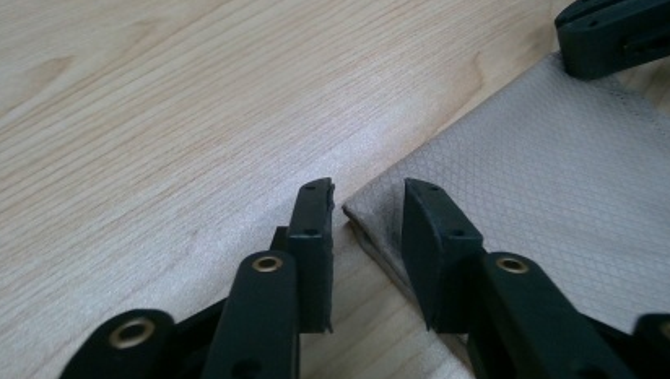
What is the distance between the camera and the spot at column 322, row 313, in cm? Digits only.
8

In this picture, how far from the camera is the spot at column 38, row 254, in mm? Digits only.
104

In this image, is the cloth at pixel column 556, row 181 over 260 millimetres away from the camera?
No.

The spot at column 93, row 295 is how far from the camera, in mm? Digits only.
100

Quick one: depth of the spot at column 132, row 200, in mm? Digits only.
113

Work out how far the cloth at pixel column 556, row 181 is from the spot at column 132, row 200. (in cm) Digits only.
13

